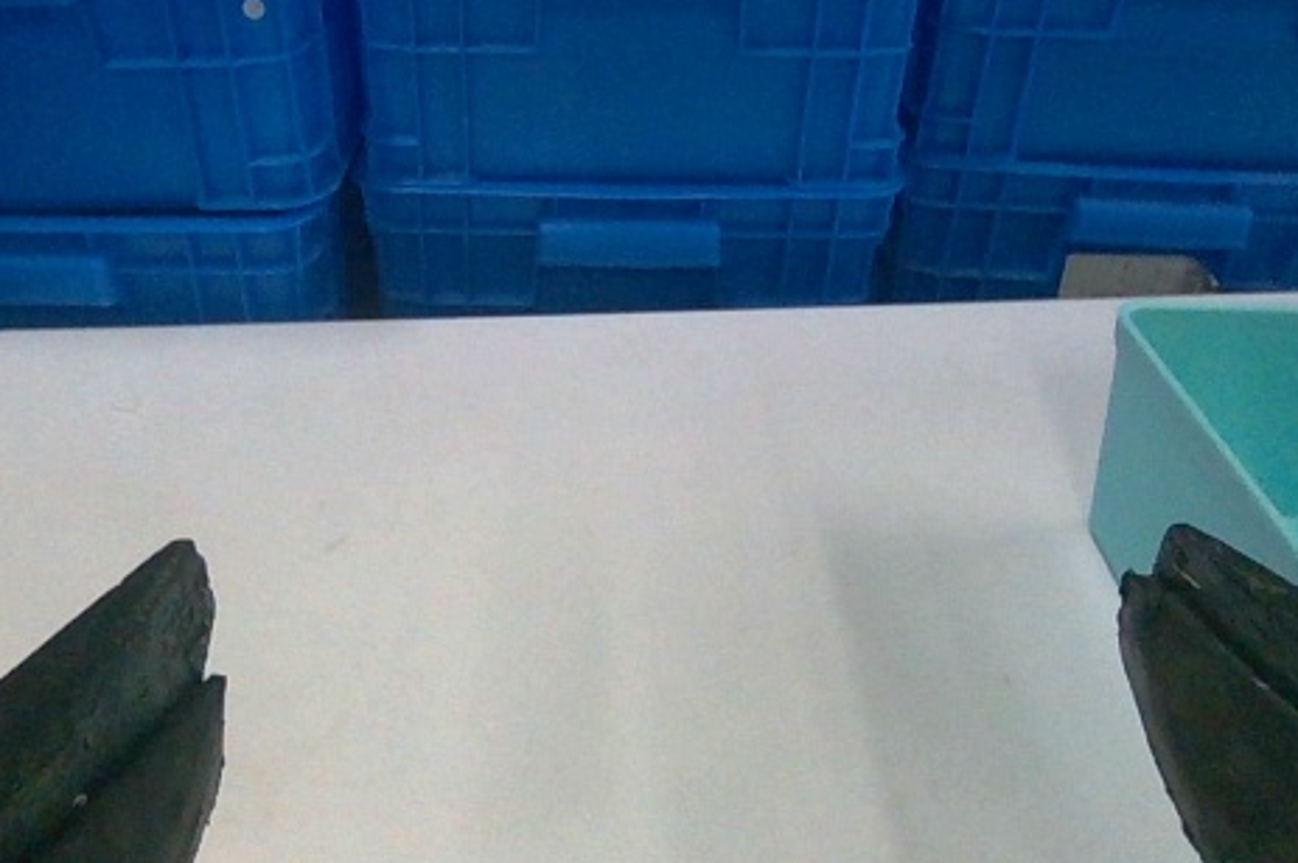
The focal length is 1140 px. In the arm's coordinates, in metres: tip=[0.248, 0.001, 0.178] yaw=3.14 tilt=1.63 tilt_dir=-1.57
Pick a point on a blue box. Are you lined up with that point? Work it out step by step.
Blue box: pixel (1190, 444)
Where the gripper would land if lowered straight down: below the image
Offset right in the image ≈ 0.192 m
Offset up in the image ≈ 0.232 m
Image right, in the arm's axes = (cos(yaw), sin(yaw)) = (cos(3.14), sin(3.14)) = (-1.000, 0.002)
Image up, in the arm's axes = (-sin(yaw), cos(yaw)) = (-0.002, -1.000)
Move = offset right × image right + offset up × image up = 0.192 × (-1.000, 0.002) + 0.232 × (-0.002, -1.000) = (-0.192, -0.232) m
Target = tip + move = (0.248, 0.001) + (-0.192, -0.232) = (0.056, -0.231) m
Length of the move = √((-0.192)² + (-0.232)²) = 0.301 m
Lined up (within 0.02 m)? 0.301 ≥ 0.02, so no
